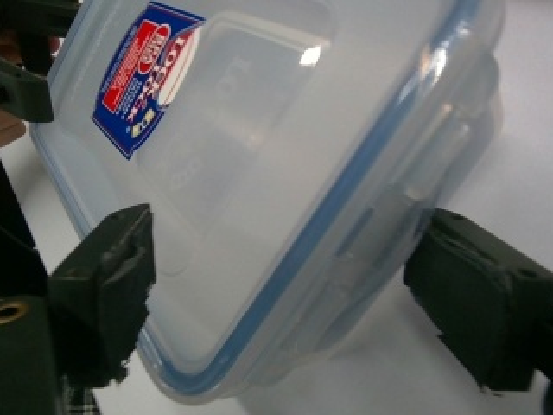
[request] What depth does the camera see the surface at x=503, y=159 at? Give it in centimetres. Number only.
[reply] 13.3
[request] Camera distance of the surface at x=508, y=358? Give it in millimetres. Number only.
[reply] 71
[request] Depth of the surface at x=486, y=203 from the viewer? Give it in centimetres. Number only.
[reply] 13.2
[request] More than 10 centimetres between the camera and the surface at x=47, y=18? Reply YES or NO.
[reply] YES
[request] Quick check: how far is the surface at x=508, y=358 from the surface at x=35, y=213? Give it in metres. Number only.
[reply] 0.322
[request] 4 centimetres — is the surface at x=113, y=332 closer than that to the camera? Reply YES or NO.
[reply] NO
